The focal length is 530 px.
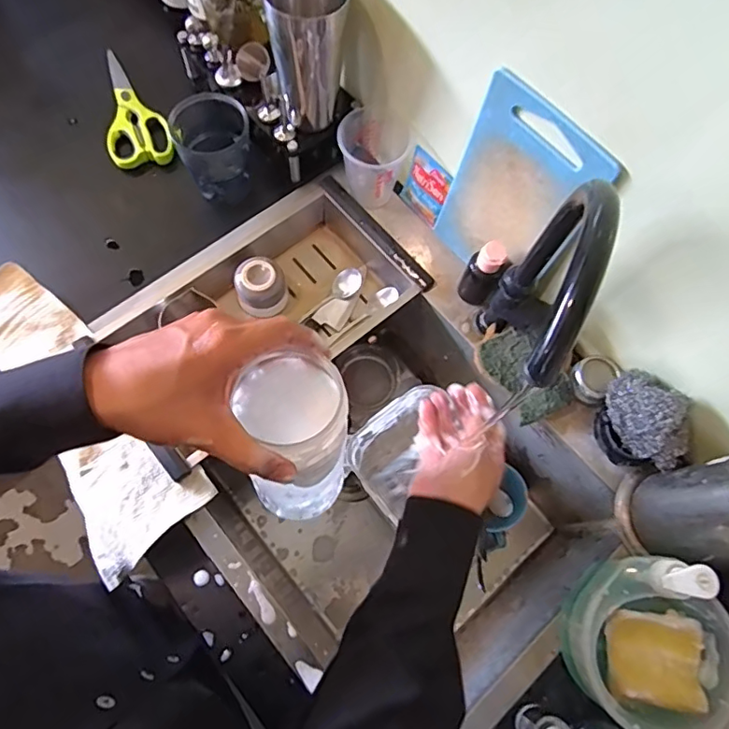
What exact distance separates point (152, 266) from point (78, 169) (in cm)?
17.4

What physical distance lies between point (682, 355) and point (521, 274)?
18.1 centimetres

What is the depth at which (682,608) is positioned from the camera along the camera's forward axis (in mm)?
501

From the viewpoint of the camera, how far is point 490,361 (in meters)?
0.622

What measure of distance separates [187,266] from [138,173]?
0.160 m

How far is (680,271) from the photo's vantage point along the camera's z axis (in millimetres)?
485

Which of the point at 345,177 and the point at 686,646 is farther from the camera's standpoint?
the point at 345,177

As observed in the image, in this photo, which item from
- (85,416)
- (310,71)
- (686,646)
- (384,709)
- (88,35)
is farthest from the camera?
(88,35)

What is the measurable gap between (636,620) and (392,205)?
547 millimetres

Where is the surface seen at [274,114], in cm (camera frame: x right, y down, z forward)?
(-11.3, -31.3, 66.8)

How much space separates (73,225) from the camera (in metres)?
0.678

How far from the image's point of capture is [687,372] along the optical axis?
53.4 centimetres

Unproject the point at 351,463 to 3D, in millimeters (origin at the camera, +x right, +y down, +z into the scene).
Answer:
(-14, 109, 591)

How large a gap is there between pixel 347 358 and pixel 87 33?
605 mm

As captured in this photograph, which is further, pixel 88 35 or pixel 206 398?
pixel 88 35

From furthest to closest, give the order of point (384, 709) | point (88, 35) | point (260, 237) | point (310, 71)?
1. point (88, 35)
2. point (260, 237)
3. point (310, 71)
4. point (384, 709)

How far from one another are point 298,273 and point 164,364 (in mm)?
420

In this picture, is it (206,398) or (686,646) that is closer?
(206,398)

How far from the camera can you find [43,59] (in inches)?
29.94

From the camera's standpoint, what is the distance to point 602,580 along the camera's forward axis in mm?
498

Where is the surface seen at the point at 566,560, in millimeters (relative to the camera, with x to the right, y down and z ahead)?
(251, 242, 660)

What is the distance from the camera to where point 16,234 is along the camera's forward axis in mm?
666

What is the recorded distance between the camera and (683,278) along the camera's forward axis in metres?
0.491
